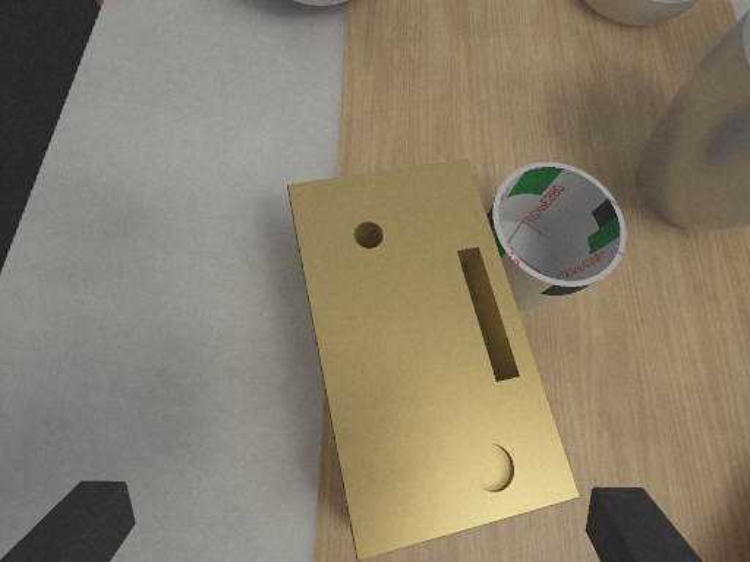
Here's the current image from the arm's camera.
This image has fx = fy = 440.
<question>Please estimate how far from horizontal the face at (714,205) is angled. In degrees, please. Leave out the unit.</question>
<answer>79</answer>
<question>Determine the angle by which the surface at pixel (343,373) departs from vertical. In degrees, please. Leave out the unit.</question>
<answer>90</answer>
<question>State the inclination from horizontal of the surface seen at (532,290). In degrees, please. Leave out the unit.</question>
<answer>88</answer>
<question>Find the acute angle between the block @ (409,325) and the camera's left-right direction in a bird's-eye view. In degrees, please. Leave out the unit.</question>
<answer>77</answer>
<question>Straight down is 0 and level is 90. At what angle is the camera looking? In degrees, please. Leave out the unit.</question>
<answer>19</answer>
